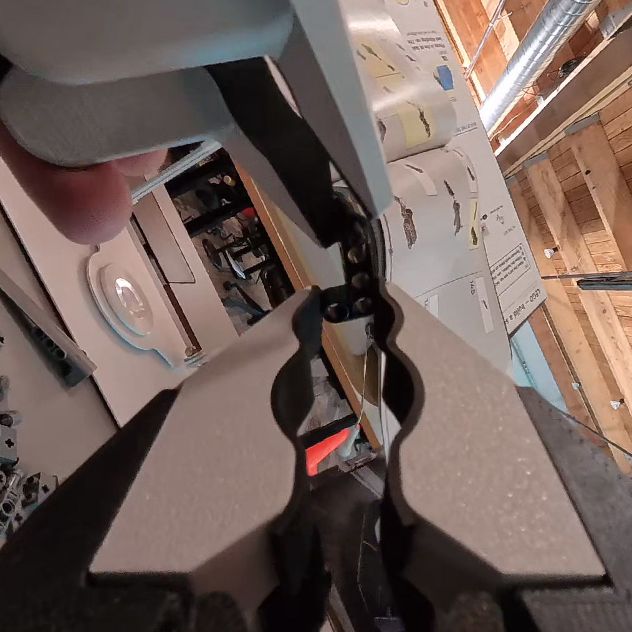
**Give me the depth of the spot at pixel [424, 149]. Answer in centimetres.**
43.8

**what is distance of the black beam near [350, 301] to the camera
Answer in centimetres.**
13.6

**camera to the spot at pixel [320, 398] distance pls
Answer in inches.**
195.2

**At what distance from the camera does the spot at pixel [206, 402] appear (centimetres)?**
9.0

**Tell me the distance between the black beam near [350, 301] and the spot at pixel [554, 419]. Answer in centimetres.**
6.4

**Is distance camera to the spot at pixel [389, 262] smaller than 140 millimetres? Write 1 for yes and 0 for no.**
0

